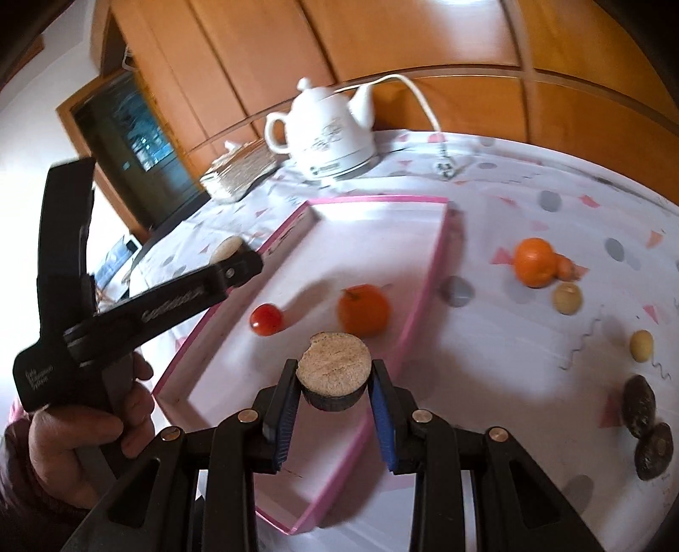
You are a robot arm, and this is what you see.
**Question:** camera frame: the location of the white kettle at [329, 129] relative to the orange fruit at [364, 309], as left/right, up/down, forward/back distances? Answer in m. Round it.
**Answer:** Left 0.03 m, up 0.27 m, forward 0.18 m

**Question:** Is the orange fruit at [364, 309] narrow enough to fit in the gripper, which opens to 0.062 m? Yes or no?
**Answer:** Yes

